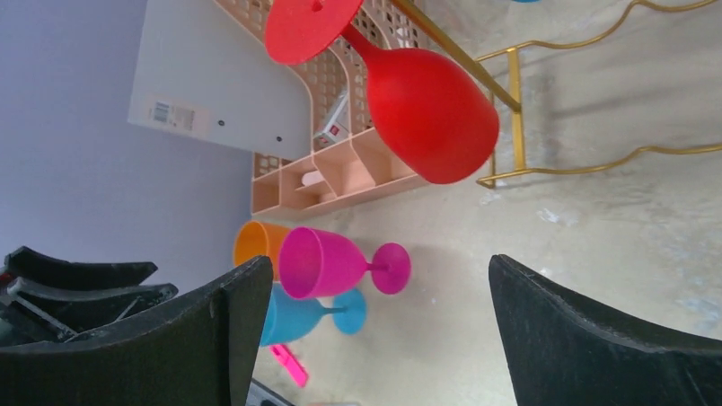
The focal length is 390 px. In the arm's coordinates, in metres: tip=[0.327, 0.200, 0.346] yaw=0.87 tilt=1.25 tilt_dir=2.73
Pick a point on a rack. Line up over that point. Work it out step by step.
Rack: at (553, 170)
Going straight down, the gripper lands at: (596, 296)
Offset right in the image ≈ -0.026 m
Offset up in the image ≈ 0.142 m
Image right, in the arm's axes = (cos(yaw), sin(yaw)) = (cos(0.87), sin(0.87)) = (0.645, 0.764)
Image up, in the arm's axes = (-sin(yaw), cos(yaw)) = (-0.764, 0.645)
Move = offset right × image right + offset up × image up = -0.026 × (0.645, 0.764) + 0.142 × (-0.764, 0.645) = (-0.125, 0.072) m
Target = tip + move = (0.327, 0.200) + (-0.125, 0.072) = (0.202, 0.272) m
Length of the move = √((-0.125)² + 0.072²) = 0.144 m
Lined up to begin with (within 0.02 m)? 0.144 ≥ 0.02, so no
